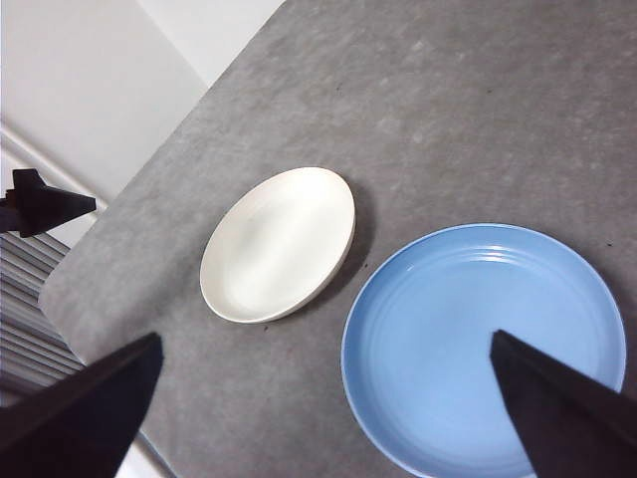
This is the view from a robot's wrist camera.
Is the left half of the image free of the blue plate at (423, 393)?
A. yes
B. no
A.
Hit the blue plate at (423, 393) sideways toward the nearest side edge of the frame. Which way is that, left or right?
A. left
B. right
B.
